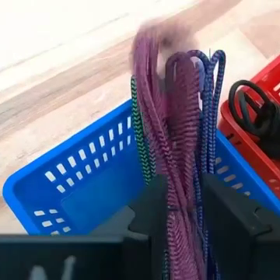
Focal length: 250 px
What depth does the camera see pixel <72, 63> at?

21.8 cm.

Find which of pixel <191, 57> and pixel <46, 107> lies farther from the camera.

Pixel <46, 107>.

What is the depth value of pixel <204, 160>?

13.1 cm.

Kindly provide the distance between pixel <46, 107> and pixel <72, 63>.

4.5 cm.

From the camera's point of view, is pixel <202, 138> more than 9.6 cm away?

Yes.

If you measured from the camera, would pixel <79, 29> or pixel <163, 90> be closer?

Pixel <163, 90>.

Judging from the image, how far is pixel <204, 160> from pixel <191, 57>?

5.5 cm.

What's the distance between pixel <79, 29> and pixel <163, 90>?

13.5 cm.

